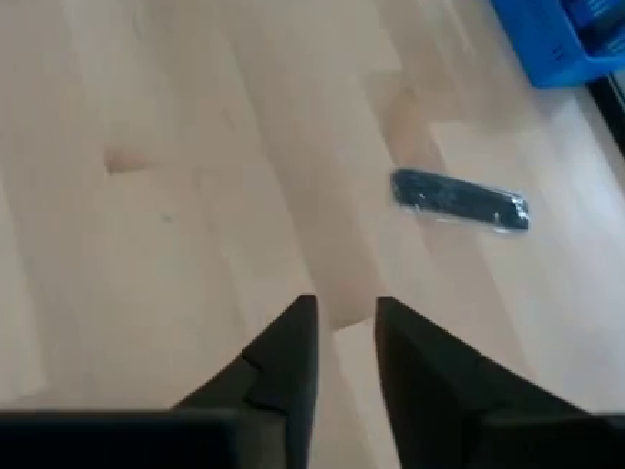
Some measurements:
Query: Using depth, how far is the surface at (x=53, y=355) from the slim grey tube at (x=458, y=199)?
Result: 0.275 m.
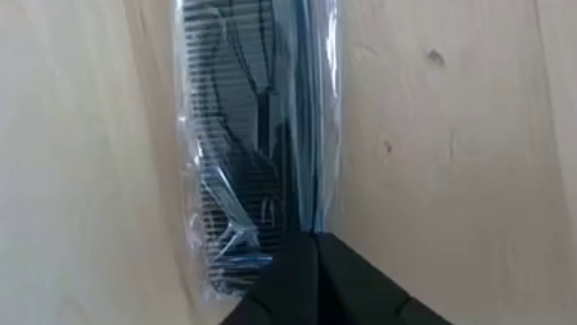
Query: Using depth, how far is the surface at (x=368, y=161) from the surface at (x=312, y=238)?
Result: 0.027 m.
